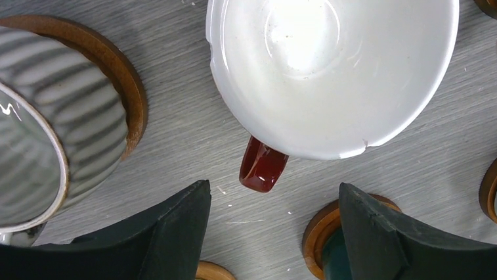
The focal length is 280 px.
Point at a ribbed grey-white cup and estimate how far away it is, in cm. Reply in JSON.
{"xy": [62, 112], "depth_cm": 12.9}
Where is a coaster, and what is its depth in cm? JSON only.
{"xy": [56, 28], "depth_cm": 17.1}
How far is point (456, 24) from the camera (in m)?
0.125
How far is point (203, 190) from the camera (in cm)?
13.5
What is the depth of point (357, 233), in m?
0.113
